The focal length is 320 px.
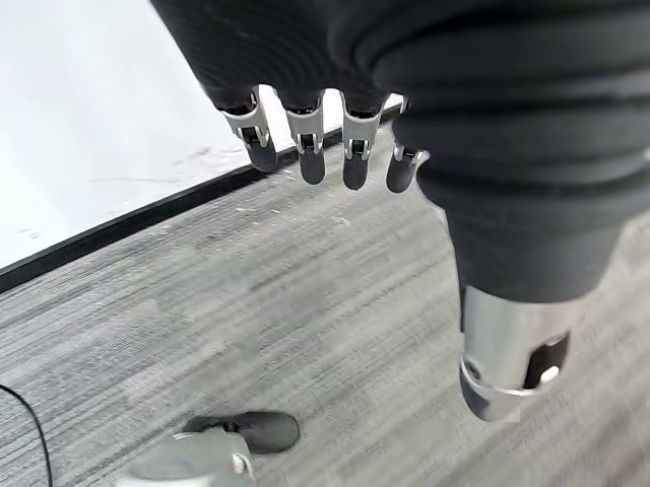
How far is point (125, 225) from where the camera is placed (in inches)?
22.76

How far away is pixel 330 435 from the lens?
0.55 meters

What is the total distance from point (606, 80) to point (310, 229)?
0.60 metres

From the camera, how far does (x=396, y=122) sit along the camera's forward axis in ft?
0.22

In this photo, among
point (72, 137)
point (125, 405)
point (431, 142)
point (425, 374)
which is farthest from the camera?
point (425, 374)

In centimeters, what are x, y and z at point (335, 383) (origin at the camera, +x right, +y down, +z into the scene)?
(0.8, 22.1, 57.2)

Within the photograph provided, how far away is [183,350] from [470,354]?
56.8cm

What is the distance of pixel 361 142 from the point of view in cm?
16.6

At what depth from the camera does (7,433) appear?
0.48m

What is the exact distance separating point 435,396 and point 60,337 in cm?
65.9

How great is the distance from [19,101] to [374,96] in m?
0.38

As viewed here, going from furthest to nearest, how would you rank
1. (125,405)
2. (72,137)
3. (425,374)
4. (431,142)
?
(425,374) → (125,405) → (72,137) → (431,142)

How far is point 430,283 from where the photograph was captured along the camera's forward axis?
64.7 cm

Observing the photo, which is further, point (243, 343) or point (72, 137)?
point (243, 343)

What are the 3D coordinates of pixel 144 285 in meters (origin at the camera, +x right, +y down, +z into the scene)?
(-0.331, 0.044, 0.566)

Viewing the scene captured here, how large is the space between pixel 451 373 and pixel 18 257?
0.77 metres

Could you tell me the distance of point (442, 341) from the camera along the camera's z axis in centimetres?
62.1

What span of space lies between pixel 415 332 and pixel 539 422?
0.29 meters

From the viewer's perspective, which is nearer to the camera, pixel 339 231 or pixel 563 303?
pixel 563 303

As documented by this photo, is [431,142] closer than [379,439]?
Yes

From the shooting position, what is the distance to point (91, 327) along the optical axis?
538mm

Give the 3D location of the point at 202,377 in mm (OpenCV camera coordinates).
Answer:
(-219, 201, 543)

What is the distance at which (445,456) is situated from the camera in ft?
1.87
